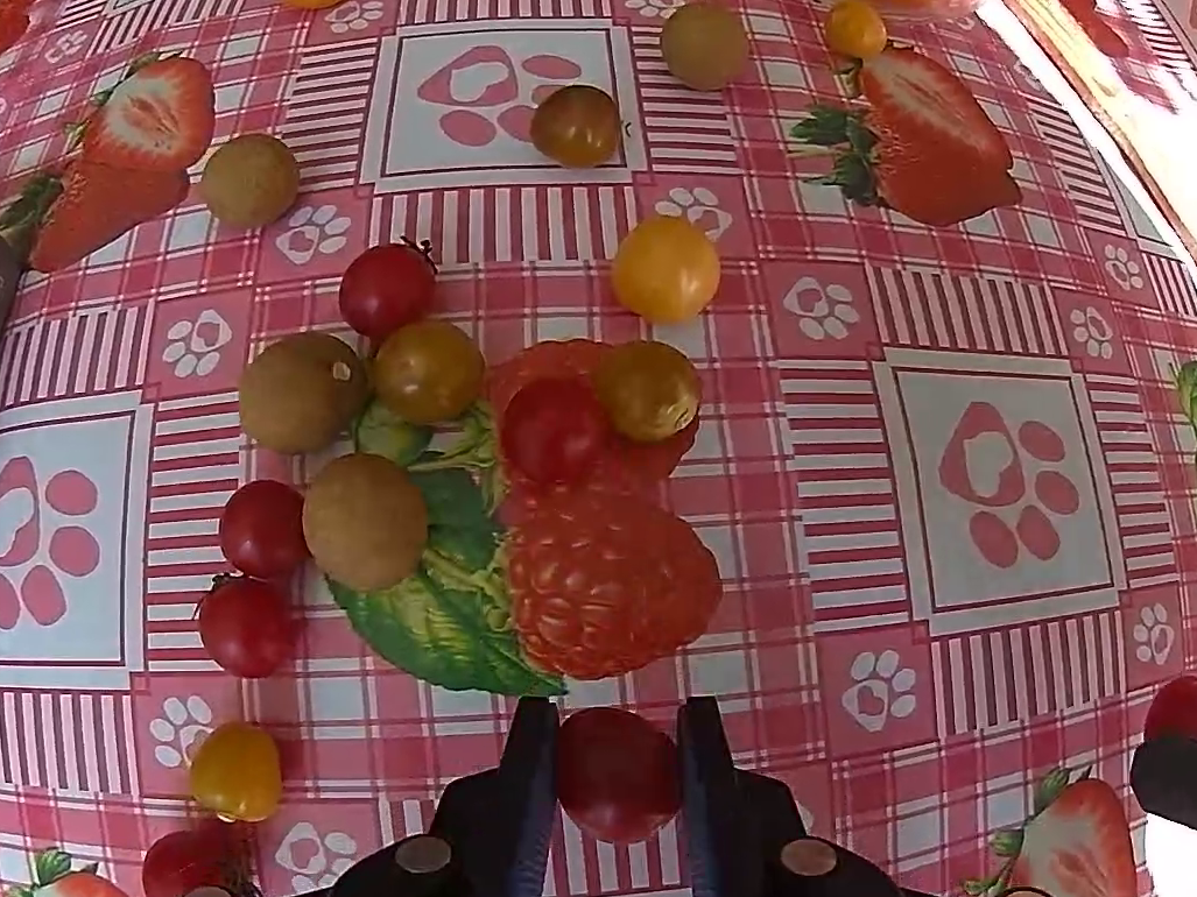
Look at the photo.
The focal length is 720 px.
In Hebrew reading order, which of the red cherry tomato at <614, 767> or the brownish fruit at <304, 388> would be read first?
the red cherry tomato
If the wrist camera rolled 180 degrees about its lens axis, on which side of the red cherry tomato at <614, 767> would the brownish fruit at <304, 388> appear, left or right?
right
